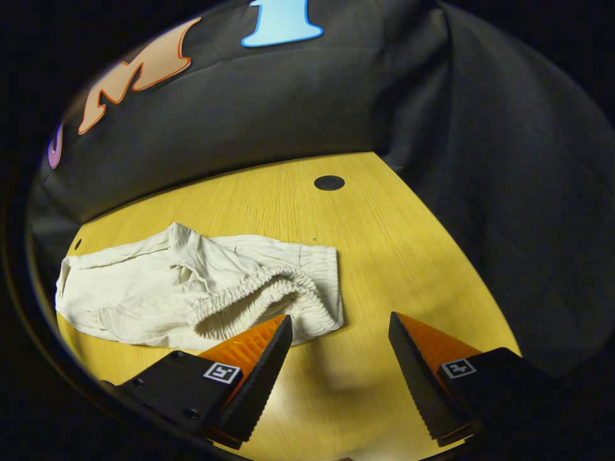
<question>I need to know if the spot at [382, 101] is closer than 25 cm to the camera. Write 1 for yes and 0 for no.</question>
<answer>0</answer>
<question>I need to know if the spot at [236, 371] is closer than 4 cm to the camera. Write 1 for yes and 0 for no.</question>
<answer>0</answer>
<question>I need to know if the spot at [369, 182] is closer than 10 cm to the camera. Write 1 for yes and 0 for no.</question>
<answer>0</answer>
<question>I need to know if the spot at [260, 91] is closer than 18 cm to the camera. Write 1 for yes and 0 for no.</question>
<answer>0</answer>
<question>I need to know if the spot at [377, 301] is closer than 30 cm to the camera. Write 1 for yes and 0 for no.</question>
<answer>1</answer>
